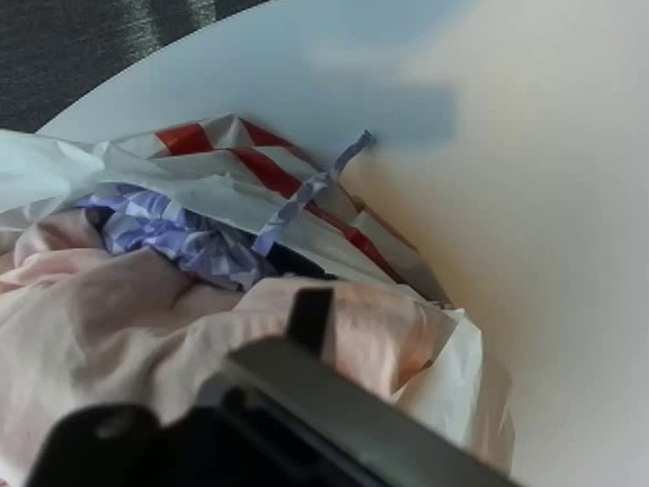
1. Checking: how far is the surface at (345, 55) from my camera right now?
(A) 29.9 in (B) 18.1 in
(B) 18.1 in
2. farther from camera: the surface at (645, 176) or the surface at (110, 359)?
(A) the surface at (645, 176) (B) the surface at (110, 359)
(A) the surface at (645, 176)
3. Camera-wise, the surface at (71, 59) or the surface at (227, 185), which is closer?
(A) the surface at (71, 59) (B) the surface at (227, 185)
(B) the surface at (227, 185)
